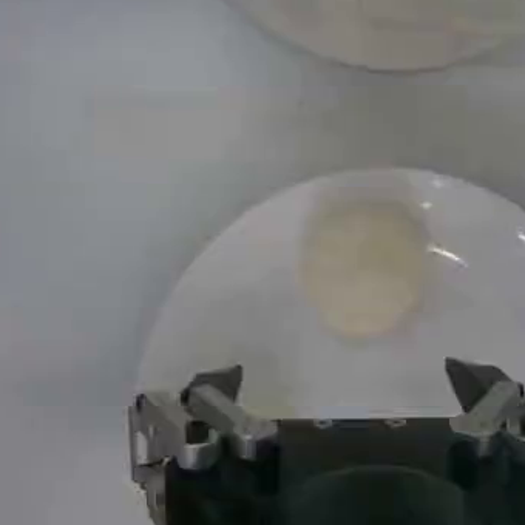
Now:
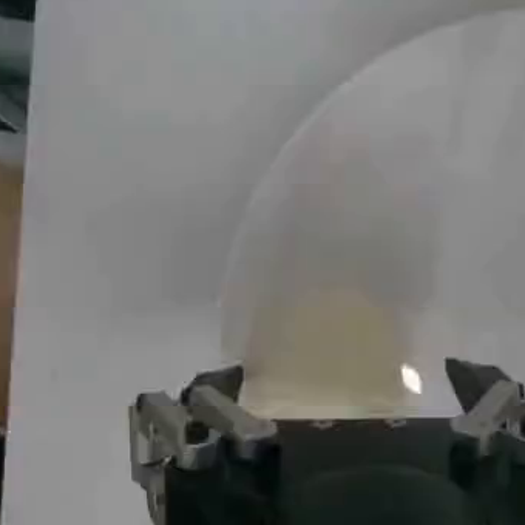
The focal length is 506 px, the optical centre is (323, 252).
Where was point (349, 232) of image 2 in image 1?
[234, 353]
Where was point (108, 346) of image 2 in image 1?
[32, 488]
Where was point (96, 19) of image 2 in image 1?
[8, 208]
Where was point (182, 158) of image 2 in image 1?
[90, 311]
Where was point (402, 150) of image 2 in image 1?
[266, 284]
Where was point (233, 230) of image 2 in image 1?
[139, 366]
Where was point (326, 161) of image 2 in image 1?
[207, 301]
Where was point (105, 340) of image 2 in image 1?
[29, 482]
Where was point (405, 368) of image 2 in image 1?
hidden
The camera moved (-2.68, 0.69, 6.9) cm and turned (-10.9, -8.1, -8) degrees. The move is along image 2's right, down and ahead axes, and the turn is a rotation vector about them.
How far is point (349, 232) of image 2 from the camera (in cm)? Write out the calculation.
Match in image 1: (234, 353)
Lens distortion: small
Corrected for the turn = (234, 353) rotated by (10.9, 8.1, 8) degrees = (301, 247)
Shift in x = 301 − 349 = -48 px
Pixels from centre = 301 − 323 = -22 px
Depth = (focal length × move right − pixels from centre × move ahead) ÷ shift = (506 × (-2.68) − (-22) × 6.9) ÷ (-48) = (-1356.08 − (-151.8)) ÷ (-48) = -1204.28 ÷ (-48) = 25.1 cm
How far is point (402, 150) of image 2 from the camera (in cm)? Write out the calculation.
Match in image 1: (266, 284)
Lens distortion: small
Corrected for the turn = (266, 284) rotated by (10.9, 8.1, 8) degrees = (340, 184)
Shift in x = 340 − 402 = -62 px
Pixels from centre = 340 − 323 = 17 px
Depth = (focal length × move right − pixels from centre × move ahead) ÷ shift = (506 × (-2.68) − 17 × 6.9) ÷ (-62) = (-1356.08 − 117.3) ÷ (-62) = -1473.38 ÷ (-62) = 23.8 cm
